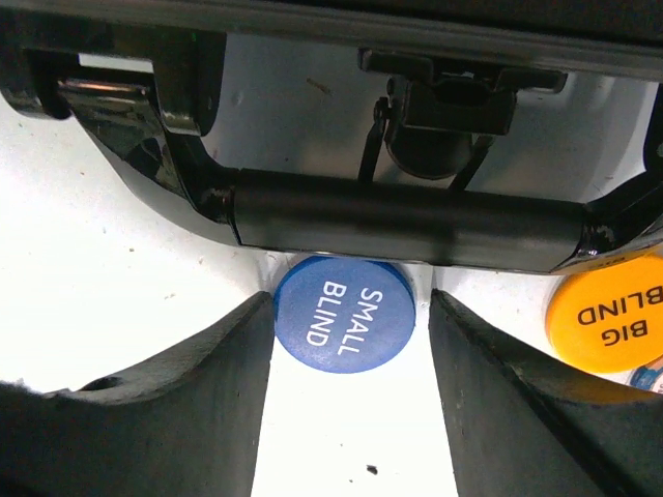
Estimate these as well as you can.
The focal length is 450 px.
Q: What's farther from the viewpoint: the point at (209, 367) or the point at (256, 120)?
A. the point at (209, 367)
B. the point at (256, 120)
A: B
Q: In this image, is the point at (211, 249) over 10 inches away from the camera?
A. Yes
B. No
A: B
Q: Which is nearest the camera out of the point at (265, 461) and the point at (544, 386)?
A. the point at (544, 386)
B. the point at (265, 461)
A: A
Q: Estimate the camera's range to the point at (481, 120).
A. 6.1 inches
B. 2.8 inches
A: B
Q: Range to the point at (287, 355)?
A. 13.9 inches
B. 9.5 inches
C. 4.4 inches
D. 6.4 inches
A: D
